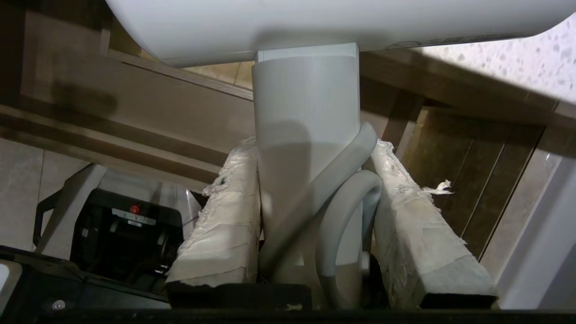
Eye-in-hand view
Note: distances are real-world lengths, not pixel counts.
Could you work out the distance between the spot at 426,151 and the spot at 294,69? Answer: 71.3 centimetres
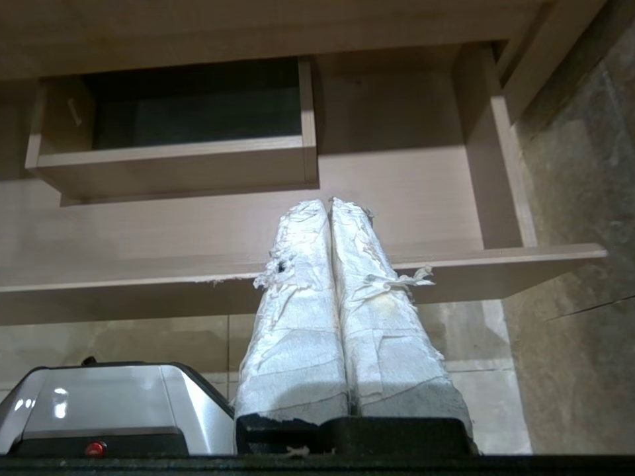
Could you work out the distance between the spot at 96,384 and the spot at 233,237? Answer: 28.5 centimetres
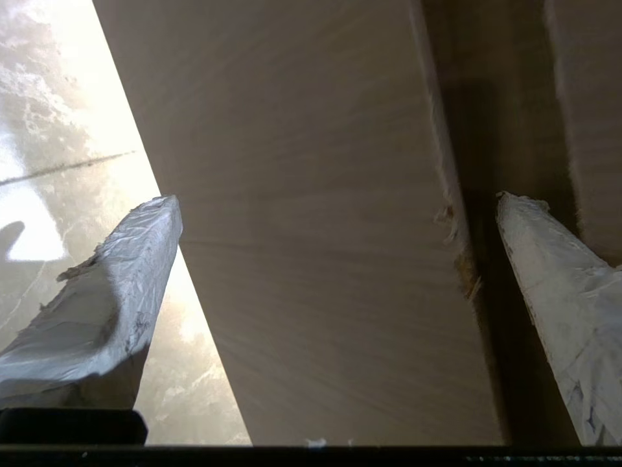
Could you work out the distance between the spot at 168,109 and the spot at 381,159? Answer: 13.6 centimetres
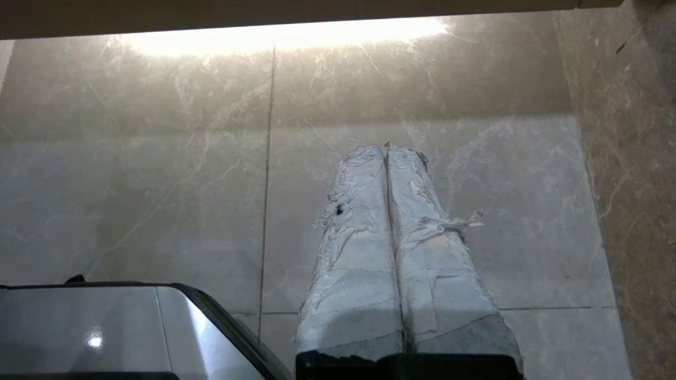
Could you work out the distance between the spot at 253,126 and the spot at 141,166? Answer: 20.2 centimetres
